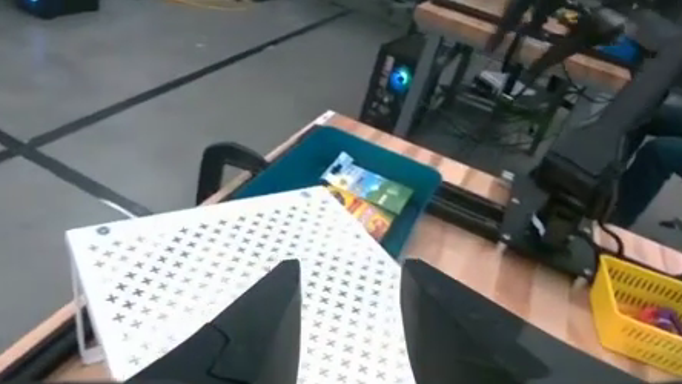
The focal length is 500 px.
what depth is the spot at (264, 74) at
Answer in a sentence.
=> The range from the camera to the spot at (264, 74) is 3130 millimeters.
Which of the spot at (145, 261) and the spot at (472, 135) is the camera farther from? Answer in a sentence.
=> Of the spot at (145, 261) and the spot at (472, 135), the one sitting further away is the spot at (472, 135).
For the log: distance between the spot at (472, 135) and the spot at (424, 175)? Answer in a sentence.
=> The direct distance between the spot at (472, 135) and the spot at (424, 175) works out to 2007 millimeters.
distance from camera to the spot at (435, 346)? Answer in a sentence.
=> From the viewpoint of this photo, the spot at (435, 346) is 85 millimeters away.
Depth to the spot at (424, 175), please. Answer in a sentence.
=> Measured from the camera, the spot at (424, 175) is 694 millimeters away.
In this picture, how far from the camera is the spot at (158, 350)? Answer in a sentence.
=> Seen from the camera, the spot at (158, 350) lies at a depth of 275 millimeters.
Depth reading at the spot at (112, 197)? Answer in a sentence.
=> Seen from the camera, the spot at (112, 197) lies at a depth of 1859 millimeters.
